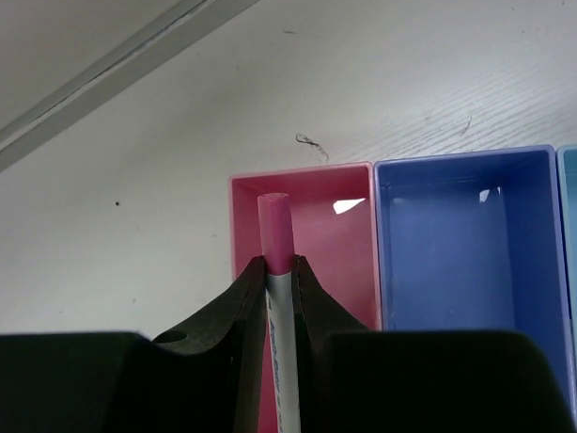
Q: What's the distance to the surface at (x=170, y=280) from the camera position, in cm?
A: The depth is 28.2 cm.
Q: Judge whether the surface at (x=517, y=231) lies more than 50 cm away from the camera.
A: no
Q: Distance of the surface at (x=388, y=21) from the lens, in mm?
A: 246 mm, roughly.
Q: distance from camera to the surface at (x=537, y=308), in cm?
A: 17.3 cm from the camera.
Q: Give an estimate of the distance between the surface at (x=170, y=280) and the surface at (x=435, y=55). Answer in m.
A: Straight line: 0.243 m.
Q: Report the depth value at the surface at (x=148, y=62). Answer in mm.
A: About 302 mm from the camera.
